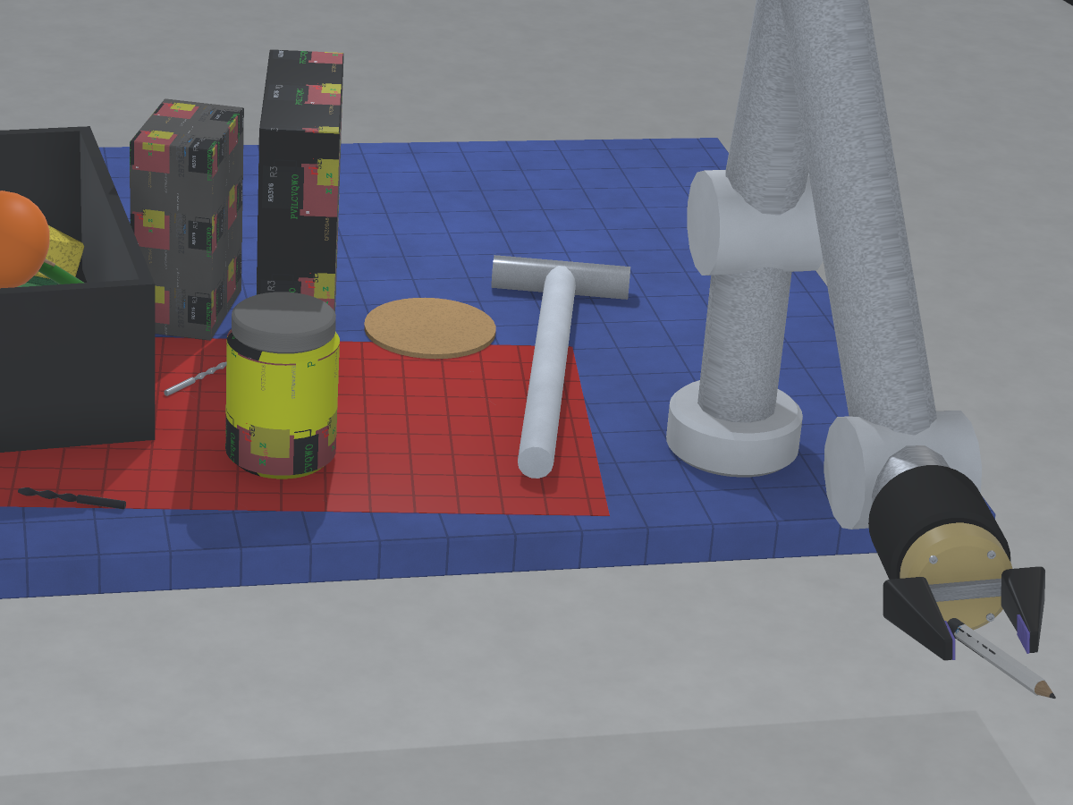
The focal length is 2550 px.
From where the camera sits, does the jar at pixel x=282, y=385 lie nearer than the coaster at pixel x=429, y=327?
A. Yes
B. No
A. Yes
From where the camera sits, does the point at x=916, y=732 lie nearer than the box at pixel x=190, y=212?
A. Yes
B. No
B. No
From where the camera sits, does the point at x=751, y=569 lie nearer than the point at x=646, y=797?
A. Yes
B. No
B. No
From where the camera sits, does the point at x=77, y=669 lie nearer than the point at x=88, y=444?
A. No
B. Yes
A. No
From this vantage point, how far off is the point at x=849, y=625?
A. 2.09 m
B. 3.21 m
B. 3.21 m
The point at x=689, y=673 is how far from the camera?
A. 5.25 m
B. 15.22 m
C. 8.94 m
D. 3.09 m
D. 3.09 m
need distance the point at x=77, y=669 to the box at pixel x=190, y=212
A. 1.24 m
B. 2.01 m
A. 1.24 m
